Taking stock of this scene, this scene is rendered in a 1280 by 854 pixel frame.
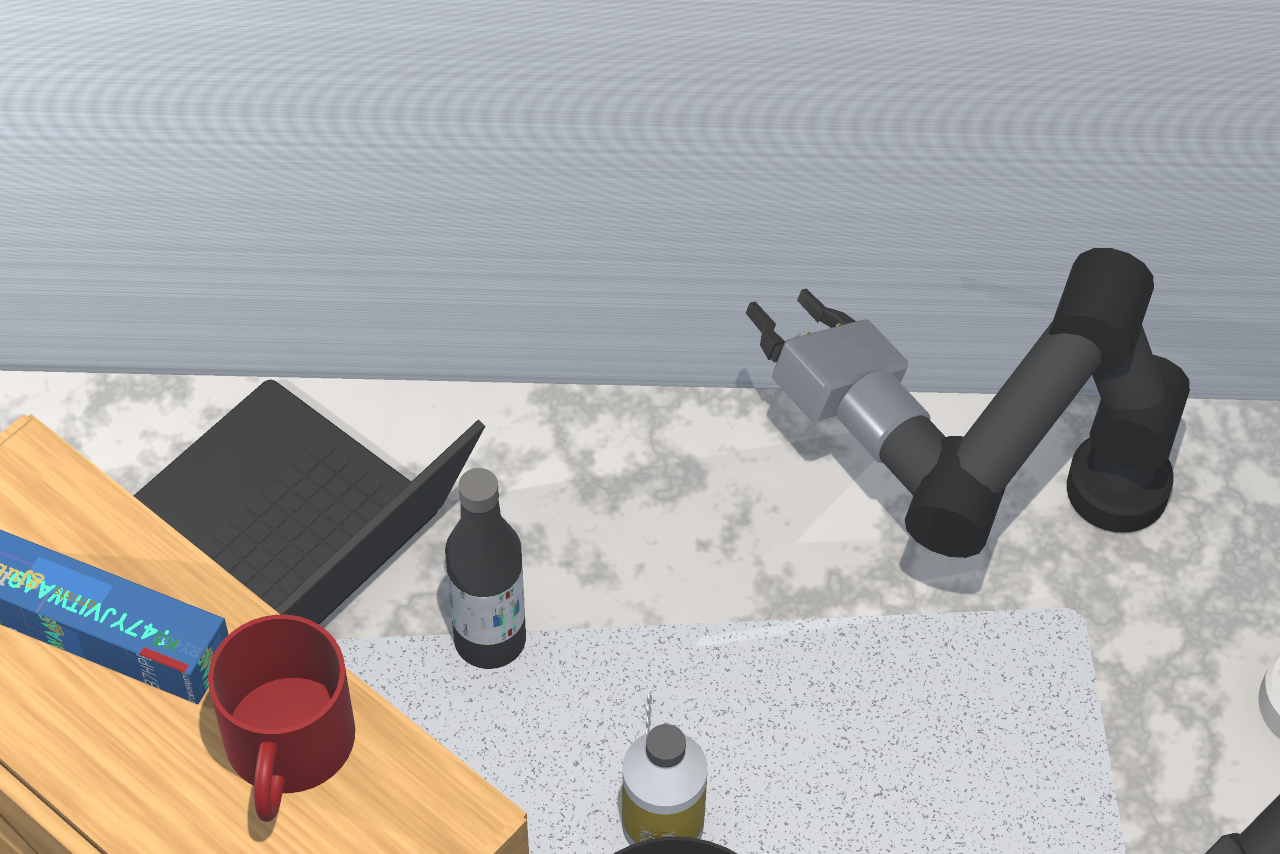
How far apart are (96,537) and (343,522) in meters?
0.53

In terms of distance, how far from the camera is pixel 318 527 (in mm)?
2216

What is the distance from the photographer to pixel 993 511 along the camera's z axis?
207.2cm

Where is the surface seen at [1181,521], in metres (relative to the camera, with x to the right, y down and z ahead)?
(0.464, 0.081, 2.243)

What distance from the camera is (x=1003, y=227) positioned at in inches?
89.15

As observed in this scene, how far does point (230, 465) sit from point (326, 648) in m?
0.70

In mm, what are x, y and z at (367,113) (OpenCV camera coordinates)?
(-225, -259, 2161)

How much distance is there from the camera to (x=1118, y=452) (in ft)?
7.06

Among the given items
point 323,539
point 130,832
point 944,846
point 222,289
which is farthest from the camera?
point 222,289

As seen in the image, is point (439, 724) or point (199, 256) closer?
point (439, 724)

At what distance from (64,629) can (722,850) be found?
0.61m

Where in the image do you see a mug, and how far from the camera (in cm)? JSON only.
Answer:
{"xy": [281, 694], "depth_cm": 162.8}

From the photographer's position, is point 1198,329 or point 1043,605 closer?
point 1043,605

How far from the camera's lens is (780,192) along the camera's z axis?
7.324 ft

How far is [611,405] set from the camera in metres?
2.31

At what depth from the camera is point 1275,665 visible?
6.967ft

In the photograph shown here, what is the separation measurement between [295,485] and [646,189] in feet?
1.29

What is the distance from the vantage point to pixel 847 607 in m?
2.19
